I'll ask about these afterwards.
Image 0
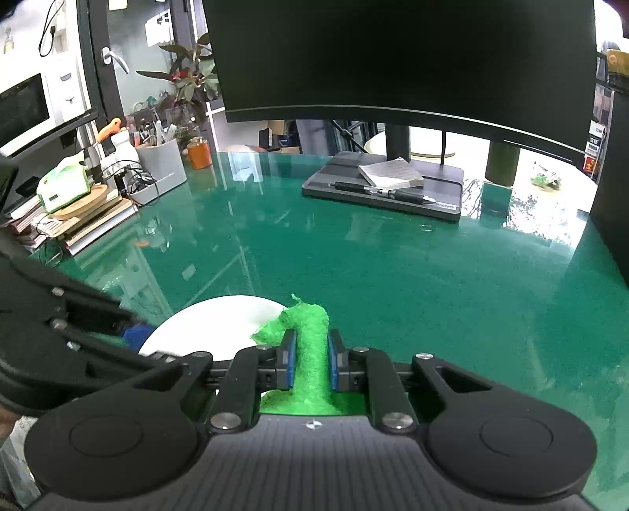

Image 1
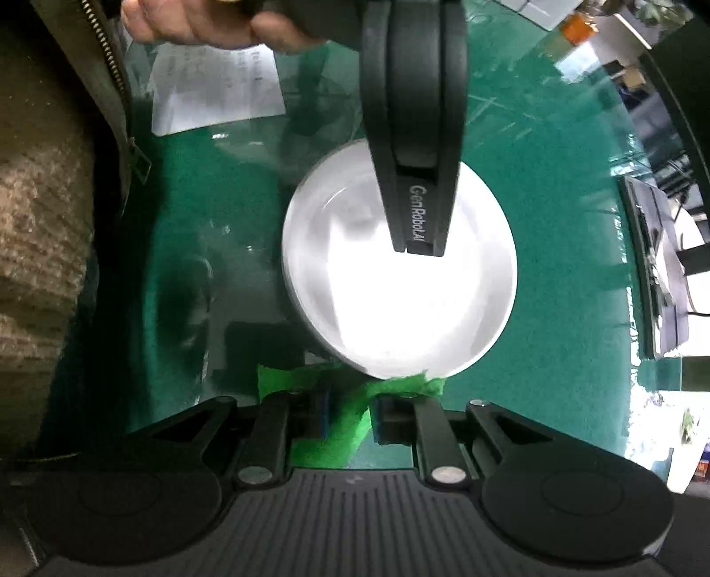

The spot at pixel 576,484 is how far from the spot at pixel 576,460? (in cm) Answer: ~0.8 cm
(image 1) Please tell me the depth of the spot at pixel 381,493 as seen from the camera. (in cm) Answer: ~5.1 cm
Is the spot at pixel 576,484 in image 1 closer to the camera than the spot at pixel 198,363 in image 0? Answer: yes
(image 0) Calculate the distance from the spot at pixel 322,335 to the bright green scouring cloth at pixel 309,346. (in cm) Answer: ~1.1 cm
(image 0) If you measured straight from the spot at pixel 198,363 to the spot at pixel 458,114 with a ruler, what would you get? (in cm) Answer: ~36.5 cm
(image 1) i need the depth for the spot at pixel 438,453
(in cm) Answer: ~6.3 cm
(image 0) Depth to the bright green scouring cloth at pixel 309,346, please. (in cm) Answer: ~12.5 cm
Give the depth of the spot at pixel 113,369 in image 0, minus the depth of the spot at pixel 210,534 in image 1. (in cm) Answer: 5.4 cm
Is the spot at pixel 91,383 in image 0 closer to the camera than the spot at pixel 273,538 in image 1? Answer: no
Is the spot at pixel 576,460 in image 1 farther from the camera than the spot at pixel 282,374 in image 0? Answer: no
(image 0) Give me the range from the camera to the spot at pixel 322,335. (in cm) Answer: ~13.4 cm
